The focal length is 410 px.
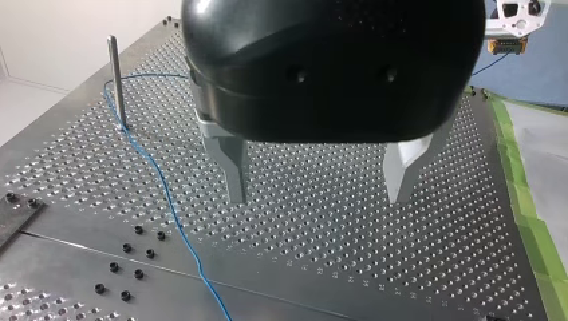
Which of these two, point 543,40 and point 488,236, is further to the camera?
point 543,40

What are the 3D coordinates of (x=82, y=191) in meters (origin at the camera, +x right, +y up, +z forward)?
(-0.281, -0.026, 0.557)

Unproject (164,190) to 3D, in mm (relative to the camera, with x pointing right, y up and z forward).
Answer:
(-179, -25, 584)

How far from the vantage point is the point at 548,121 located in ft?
3.089

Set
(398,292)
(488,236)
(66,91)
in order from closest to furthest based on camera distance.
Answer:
(398,292) < (488,236) < (66,91)

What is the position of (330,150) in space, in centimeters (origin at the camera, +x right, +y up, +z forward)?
(7.3, 4.0, 72.0)

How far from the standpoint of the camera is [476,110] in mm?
920

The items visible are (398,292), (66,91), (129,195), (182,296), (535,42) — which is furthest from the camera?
(66,91)

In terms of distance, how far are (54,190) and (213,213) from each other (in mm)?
215

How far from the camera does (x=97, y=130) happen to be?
66.1 centimetres

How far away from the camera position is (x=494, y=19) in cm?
66.6

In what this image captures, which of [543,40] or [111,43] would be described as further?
[543,40]

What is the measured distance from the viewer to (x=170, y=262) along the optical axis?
1.619 feet

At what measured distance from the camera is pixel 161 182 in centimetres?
59.5

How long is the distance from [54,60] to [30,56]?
0.388 ft

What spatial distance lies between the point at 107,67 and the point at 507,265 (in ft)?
2.581

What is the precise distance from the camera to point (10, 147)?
600 millimetres

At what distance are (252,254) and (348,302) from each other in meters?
0.133

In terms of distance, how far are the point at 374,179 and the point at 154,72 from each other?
19.21 inches

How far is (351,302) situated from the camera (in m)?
0.490

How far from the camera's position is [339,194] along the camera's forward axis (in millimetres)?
635

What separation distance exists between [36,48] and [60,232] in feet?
5.181

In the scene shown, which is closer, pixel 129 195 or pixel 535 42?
pixel 129 195
